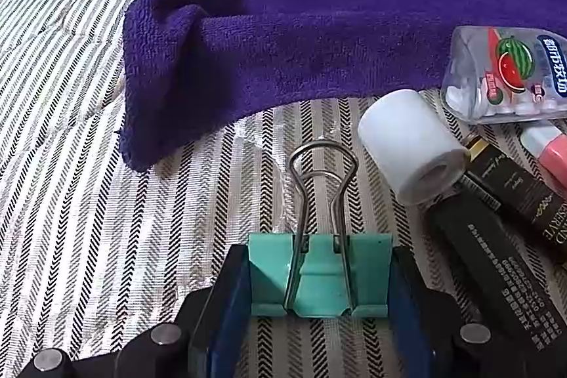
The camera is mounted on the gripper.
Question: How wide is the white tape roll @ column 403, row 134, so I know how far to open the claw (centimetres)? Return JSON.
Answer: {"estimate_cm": 2.7}

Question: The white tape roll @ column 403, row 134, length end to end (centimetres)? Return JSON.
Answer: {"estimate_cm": 3.9}

